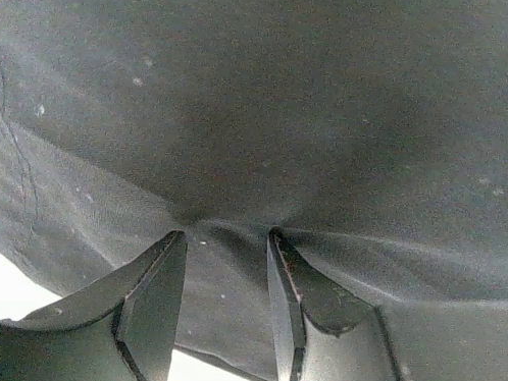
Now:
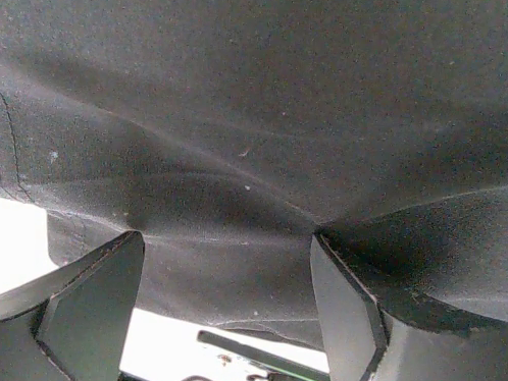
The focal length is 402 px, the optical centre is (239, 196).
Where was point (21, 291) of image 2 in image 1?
on the gripper
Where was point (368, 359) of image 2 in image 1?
on the gripper
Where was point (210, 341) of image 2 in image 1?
out of view
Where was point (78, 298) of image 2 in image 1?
on the gripper
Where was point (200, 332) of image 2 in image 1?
out of view
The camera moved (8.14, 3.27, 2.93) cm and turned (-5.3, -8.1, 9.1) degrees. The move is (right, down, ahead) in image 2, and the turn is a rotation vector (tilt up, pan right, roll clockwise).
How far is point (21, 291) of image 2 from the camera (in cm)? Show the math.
Match in image 1: it moves with the camera, so can't triangulate
Estimated depth ≈ 8.9 cm
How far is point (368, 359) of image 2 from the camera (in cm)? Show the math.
Match in image 1: it moves with the camera, so can't triangulate
Estimated depth ≈ 8.3 cm
